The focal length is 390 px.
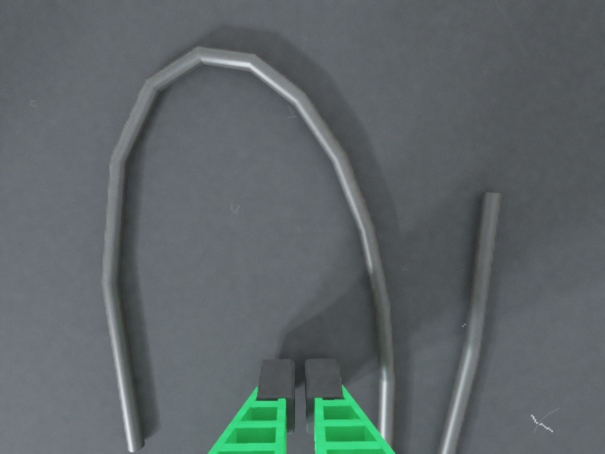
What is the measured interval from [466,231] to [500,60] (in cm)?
5.1

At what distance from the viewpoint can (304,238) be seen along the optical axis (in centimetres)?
12.3

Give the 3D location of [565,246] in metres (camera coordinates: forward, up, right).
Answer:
(0.119, -0.006, 0.081)

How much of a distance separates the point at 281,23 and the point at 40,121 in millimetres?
80

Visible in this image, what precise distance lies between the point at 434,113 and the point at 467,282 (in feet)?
0.173

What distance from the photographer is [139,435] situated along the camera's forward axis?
0.426ft

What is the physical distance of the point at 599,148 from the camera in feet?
0.377

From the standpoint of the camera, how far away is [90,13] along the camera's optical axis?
11.6 cm

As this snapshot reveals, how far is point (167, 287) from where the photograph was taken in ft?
0.416

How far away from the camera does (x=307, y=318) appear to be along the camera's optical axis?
0.413 feet

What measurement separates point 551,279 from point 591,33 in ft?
0.237

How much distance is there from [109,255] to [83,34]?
6.7 cm

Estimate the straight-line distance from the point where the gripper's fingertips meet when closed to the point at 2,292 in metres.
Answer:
0.103

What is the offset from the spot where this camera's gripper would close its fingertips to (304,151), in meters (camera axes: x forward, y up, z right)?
(-0.007, 0.072, 0.001)

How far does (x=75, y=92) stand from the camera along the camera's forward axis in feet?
0.392

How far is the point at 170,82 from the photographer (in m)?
0.114

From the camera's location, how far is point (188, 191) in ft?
0.401

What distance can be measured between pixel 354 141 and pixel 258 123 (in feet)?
0.097

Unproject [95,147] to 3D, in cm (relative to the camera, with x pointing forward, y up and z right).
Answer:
(12.2, 2.5, -6.5)

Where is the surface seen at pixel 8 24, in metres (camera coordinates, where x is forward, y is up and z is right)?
(0.118, 0.061, -0.089)
